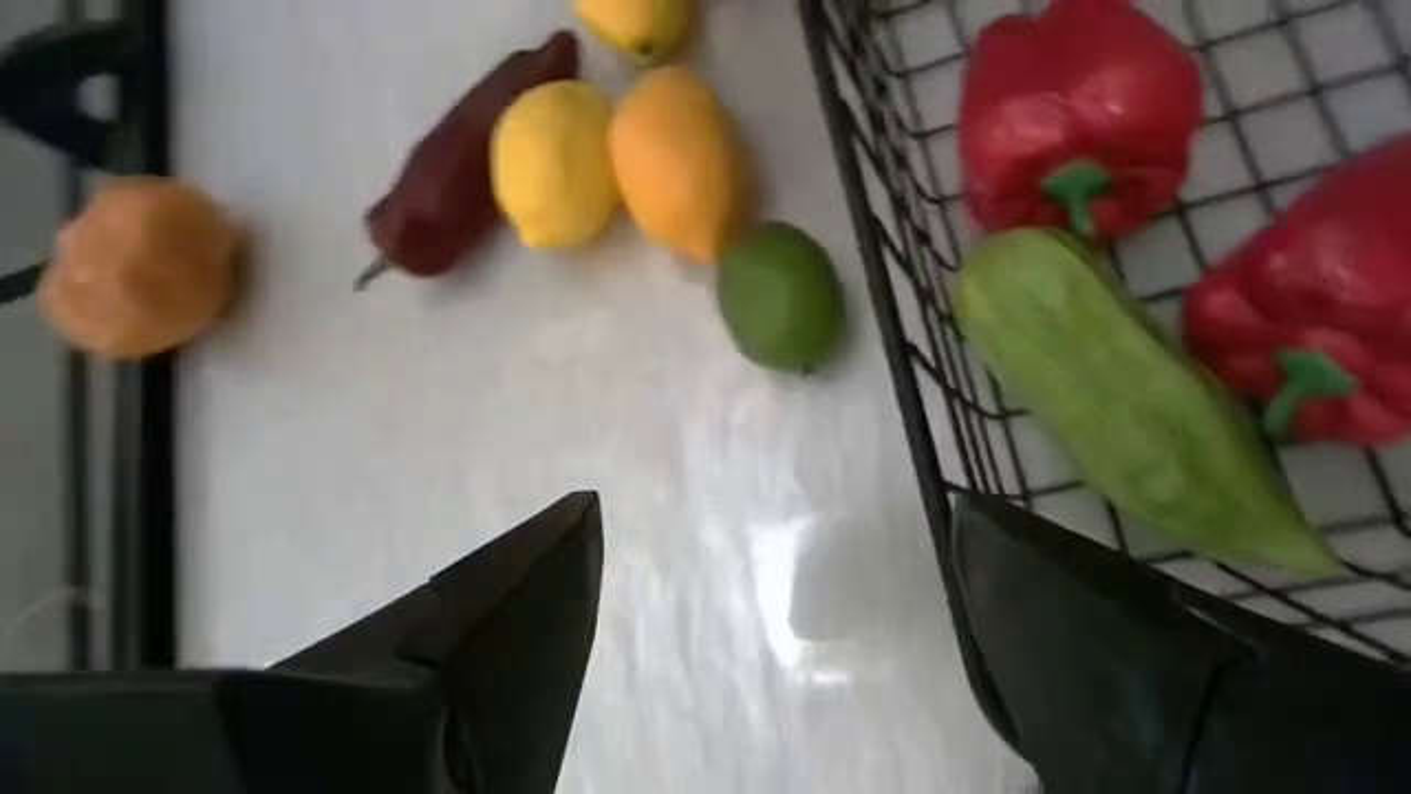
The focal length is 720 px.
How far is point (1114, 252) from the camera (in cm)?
25.3
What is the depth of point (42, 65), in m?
0.386
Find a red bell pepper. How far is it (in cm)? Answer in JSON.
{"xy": [1081, 95], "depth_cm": 19.6}
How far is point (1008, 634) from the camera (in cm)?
8.9
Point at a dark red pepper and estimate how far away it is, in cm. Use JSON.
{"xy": [433, 217], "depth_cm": 29.8}
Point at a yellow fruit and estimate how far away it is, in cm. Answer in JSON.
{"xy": [552, 168], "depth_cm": 27.2}
